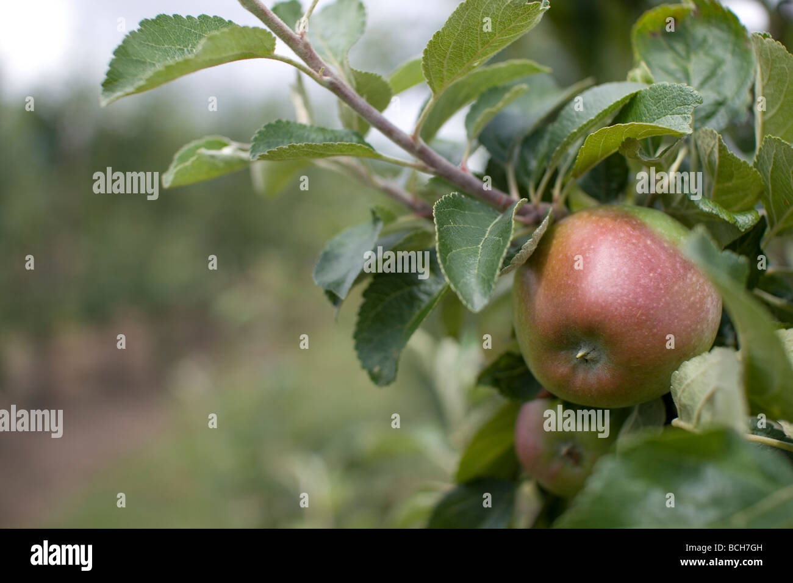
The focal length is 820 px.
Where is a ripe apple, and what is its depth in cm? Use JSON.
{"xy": [611, 306], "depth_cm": 28.9}
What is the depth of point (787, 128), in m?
0.334
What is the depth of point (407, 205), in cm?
40.1
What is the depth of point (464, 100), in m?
0.371
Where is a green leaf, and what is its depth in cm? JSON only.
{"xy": [179, 50], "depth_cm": 29.5}
